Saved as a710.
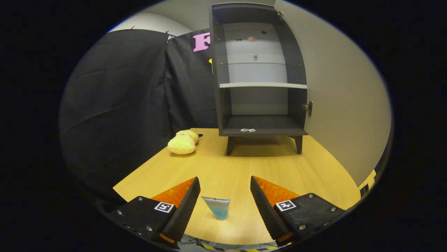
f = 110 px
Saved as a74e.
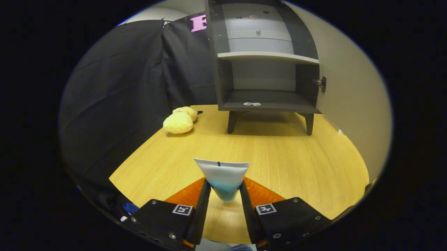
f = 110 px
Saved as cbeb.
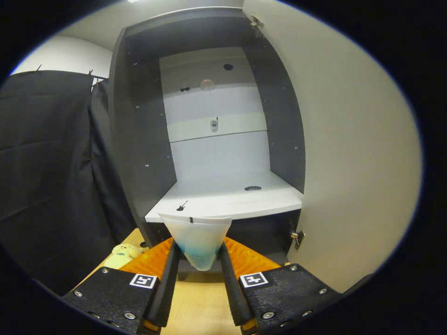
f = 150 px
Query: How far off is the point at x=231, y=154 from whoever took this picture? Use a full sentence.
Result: The range from the camera to the point at x=231, y=154 is 53.7 cm.
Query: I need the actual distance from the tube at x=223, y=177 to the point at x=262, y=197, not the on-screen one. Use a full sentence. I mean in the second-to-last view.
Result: The actual distance between the tube at x=223, y=177 and the point at x=262, y=197 is close to 4.8 cm.
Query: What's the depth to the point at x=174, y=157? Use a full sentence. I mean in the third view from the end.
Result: The point at x=174, y=157 appears at a camera distance of 49.5 cm.
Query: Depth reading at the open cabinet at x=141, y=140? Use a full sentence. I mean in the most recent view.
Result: From the lens, the open cabinet at x=141, y=140 is about 32.0 cm away.
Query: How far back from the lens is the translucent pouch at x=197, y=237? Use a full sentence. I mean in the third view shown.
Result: The estimated depth of the translucent pouch at x=197, y=237 from the camera is 10.4 cm.
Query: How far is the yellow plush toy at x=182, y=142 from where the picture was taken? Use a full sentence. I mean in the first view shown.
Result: Along the camera's viewing axis, the yellow plush toy at x=182, y=142 is 49.8 cm out.
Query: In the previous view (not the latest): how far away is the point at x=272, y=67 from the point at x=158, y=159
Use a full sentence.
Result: Taking depth into account, the point at x=158, y=159 and the point at x=272, y=67 are 68.1 cm apart.
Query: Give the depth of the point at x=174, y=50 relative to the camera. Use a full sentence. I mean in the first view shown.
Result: The point at x=174, y=50 lies at roughly 75.1 cm from the camera.
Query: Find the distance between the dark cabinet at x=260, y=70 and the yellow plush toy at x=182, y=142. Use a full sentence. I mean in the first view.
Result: The 3D distance between the dark cabinet at x=260, y=70 and the yellow plush toy at x=182, y=142 comes to 61.2 cm.
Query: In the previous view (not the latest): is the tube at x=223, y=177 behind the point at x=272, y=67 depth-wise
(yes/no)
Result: no
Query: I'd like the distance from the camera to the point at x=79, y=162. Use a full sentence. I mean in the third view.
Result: Along the camera's viewing axis, the point at x=79, y=162 is 60.4 cm out.
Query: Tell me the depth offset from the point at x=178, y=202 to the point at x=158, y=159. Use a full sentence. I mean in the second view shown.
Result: The depth gap between the point at x=178, y=202 and the farther point at x=158, y=159 is 26.7 cm.
